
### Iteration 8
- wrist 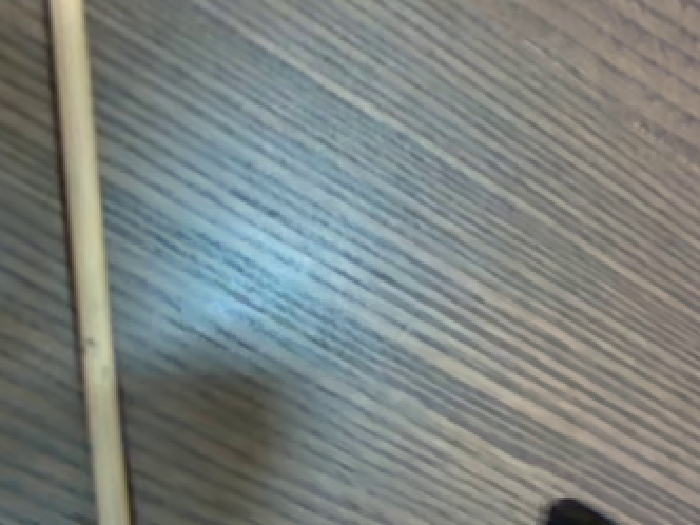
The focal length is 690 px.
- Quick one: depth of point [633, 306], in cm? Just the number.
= 19.1
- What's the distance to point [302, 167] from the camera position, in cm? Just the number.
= 15.5

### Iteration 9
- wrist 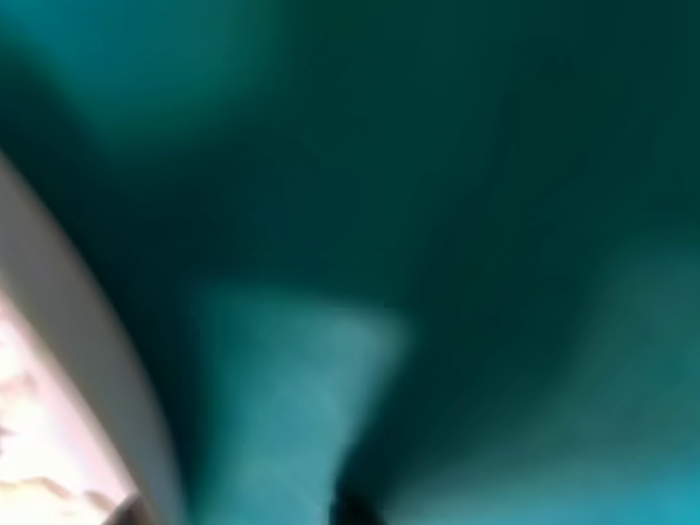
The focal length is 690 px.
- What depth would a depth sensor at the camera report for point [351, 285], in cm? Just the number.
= 7.8
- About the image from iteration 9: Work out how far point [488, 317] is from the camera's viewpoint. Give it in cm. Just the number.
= 7.9
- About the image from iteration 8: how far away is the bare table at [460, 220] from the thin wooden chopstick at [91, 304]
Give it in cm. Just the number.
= 8.9

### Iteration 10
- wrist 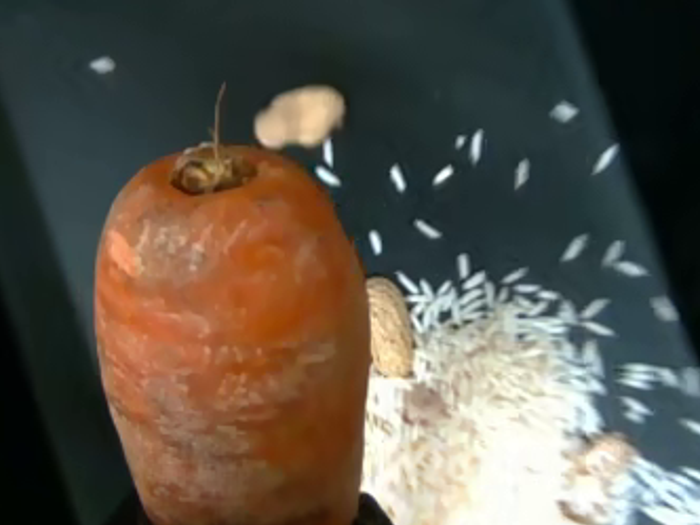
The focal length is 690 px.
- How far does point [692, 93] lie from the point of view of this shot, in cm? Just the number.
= 19.0
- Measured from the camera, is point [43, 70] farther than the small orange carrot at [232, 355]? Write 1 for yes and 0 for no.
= 1
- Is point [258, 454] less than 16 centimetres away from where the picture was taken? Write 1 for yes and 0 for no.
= 1
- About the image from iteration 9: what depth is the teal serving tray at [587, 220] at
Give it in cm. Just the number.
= 7.1
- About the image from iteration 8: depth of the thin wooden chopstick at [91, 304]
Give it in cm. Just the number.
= 13.8
